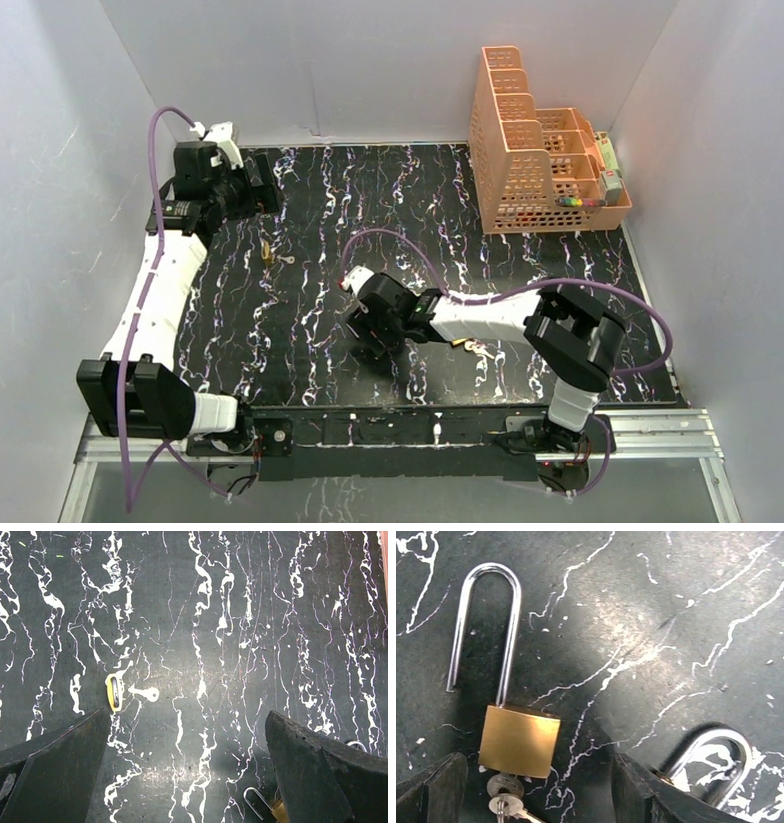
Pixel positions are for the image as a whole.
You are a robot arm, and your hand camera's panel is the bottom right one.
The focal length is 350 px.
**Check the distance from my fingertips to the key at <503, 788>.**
1.9 centimetres

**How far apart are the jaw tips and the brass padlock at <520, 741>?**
1.3 centimetres

